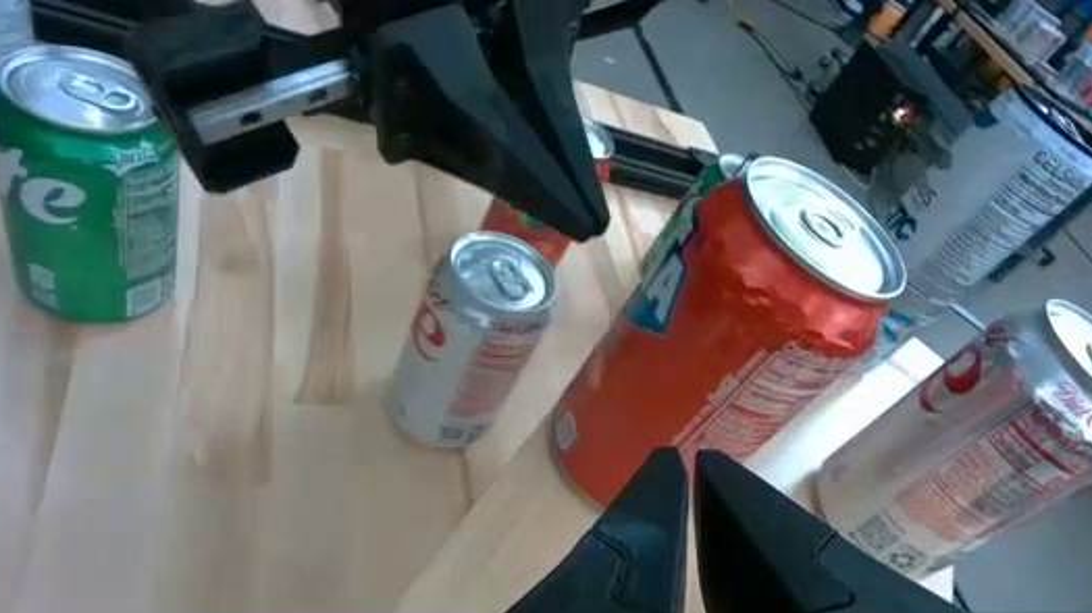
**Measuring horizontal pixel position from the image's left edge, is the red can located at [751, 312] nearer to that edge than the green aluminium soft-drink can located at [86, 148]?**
no

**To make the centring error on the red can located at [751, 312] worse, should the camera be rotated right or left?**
left

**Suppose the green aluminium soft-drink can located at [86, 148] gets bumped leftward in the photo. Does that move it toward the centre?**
no

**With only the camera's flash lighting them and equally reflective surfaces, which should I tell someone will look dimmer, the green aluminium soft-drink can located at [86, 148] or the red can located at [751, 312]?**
the green aluminium soft-drink can

